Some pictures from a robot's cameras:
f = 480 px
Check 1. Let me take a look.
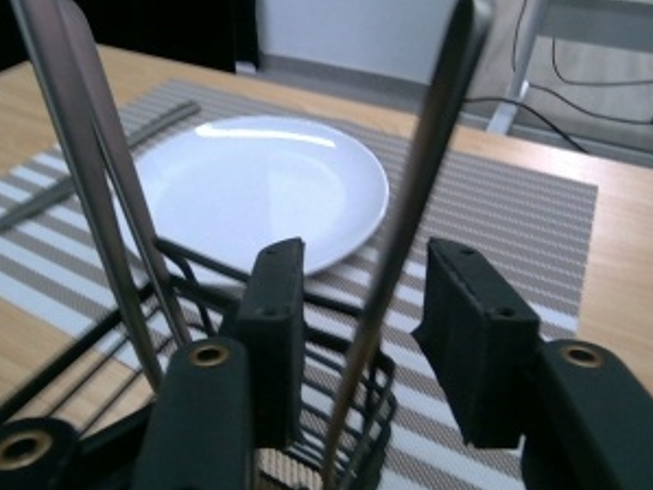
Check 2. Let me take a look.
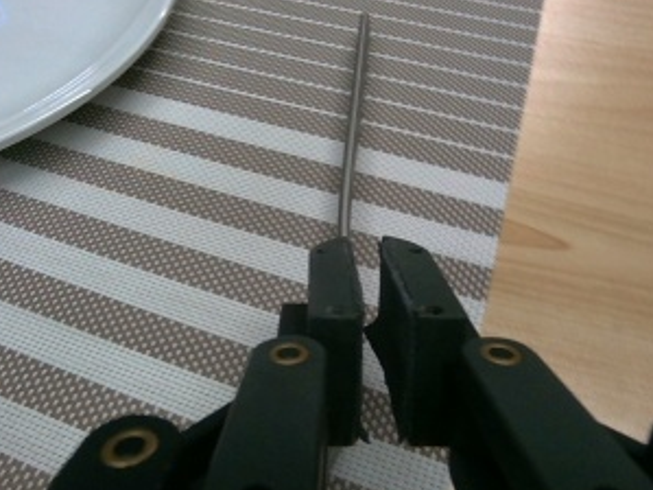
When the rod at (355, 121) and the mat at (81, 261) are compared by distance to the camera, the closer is the mat.
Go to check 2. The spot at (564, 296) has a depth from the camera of 13.6 centimetres.
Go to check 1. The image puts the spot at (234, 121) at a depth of 42.7 centimetres.
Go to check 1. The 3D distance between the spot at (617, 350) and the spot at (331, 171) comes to 23.6 centimetres.
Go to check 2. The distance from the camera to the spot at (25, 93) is 17.8 centimetres.
